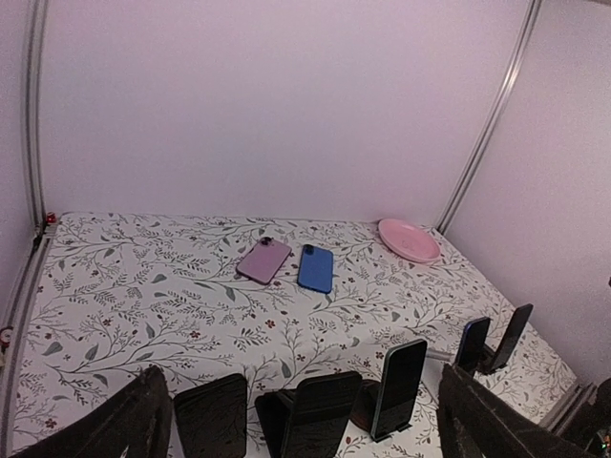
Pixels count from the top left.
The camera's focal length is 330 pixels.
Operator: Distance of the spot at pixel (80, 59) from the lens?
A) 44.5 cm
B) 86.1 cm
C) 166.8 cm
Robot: A
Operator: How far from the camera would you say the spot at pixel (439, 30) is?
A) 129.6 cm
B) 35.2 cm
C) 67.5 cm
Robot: C
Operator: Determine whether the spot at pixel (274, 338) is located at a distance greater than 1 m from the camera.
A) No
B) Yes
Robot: A
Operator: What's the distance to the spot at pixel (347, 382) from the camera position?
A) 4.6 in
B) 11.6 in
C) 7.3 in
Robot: B
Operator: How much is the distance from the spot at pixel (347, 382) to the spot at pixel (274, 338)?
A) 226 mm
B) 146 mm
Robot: A
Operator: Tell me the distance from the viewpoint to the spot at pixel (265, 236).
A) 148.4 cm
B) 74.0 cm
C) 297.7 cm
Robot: B
